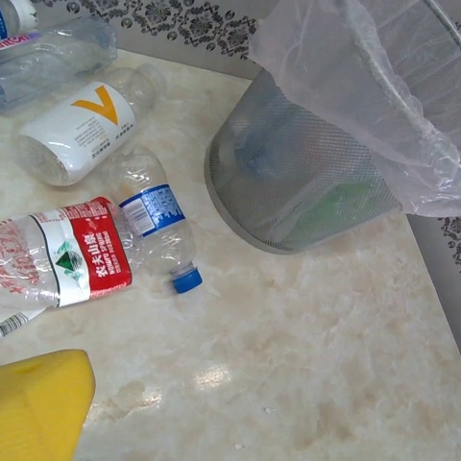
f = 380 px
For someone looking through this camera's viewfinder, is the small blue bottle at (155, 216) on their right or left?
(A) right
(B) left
(B)
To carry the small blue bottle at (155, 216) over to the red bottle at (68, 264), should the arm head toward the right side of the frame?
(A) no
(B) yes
(A)
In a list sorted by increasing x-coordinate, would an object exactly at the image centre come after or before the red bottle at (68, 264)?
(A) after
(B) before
(A)
